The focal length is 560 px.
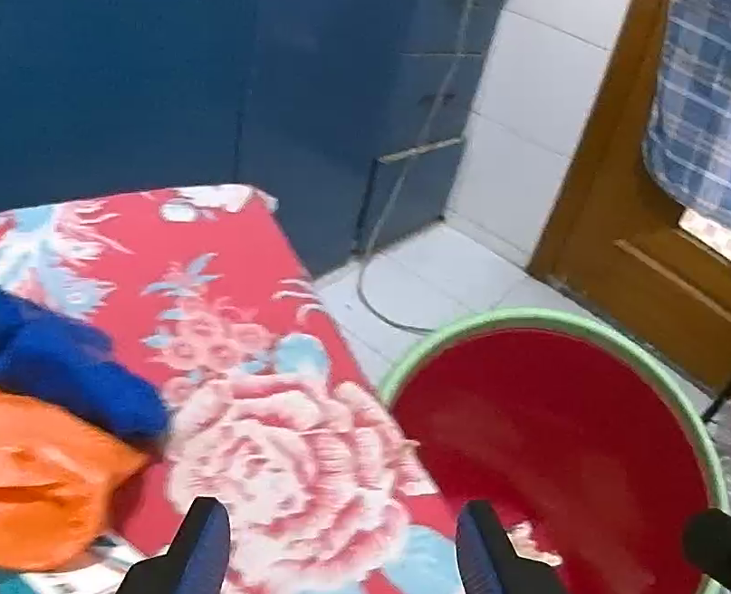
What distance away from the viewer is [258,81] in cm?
79.0

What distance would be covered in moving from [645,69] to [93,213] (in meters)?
1.187

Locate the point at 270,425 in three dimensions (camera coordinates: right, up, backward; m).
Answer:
(-0.043, -0.058, -0.248)

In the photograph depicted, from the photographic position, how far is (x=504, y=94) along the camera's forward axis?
4.380ft

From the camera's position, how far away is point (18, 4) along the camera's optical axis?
1.456 feet

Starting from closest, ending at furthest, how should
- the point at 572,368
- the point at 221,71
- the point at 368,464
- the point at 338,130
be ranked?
the point at 368,464
the point at 572,368
the point at 221,71
the point at 338,130

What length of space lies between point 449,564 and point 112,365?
0.525 feet

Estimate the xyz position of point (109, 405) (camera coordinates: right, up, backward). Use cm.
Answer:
(-9.8, -3.9, -19.5)

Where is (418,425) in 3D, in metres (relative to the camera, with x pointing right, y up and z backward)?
(0.039, -0.092, -0.397)

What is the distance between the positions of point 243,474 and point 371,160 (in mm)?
1004

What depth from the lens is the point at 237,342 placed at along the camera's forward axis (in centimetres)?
28.6

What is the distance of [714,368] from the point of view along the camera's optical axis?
122.0 centimetres

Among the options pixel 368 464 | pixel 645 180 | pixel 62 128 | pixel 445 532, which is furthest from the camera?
pixel 645 180

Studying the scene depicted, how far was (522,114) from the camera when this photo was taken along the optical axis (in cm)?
133.0

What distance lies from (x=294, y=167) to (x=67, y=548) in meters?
0.888

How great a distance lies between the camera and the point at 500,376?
402 millimetres

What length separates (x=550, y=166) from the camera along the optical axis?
1.342 meters

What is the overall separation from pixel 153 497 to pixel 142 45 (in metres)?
0.589

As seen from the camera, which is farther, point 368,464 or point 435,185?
point 435,185

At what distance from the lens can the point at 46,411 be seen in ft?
0.584

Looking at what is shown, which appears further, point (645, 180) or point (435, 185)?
point (435, 185)

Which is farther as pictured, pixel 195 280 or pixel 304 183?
pixel 304 183

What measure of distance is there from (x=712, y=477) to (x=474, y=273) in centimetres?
114.2
